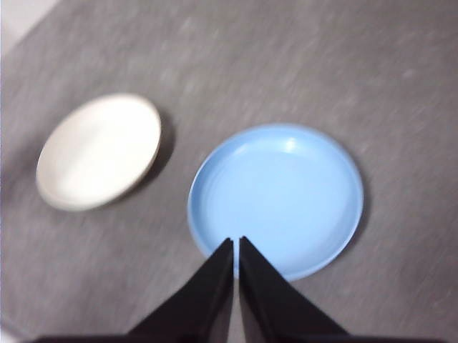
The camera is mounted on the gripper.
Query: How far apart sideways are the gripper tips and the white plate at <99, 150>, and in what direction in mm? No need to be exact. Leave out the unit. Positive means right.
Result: -209
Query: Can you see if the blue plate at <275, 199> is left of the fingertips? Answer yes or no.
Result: No
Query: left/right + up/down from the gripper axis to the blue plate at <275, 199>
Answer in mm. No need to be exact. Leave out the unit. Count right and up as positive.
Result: [50, -103]
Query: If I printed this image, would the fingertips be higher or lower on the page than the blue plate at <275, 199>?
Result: Lower
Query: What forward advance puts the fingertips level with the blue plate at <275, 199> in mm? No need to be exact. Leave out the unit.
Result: 248
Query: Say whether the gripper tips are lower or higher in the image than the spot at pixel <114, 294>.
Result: Higher
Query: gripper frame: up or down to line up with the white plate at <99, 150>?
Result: down
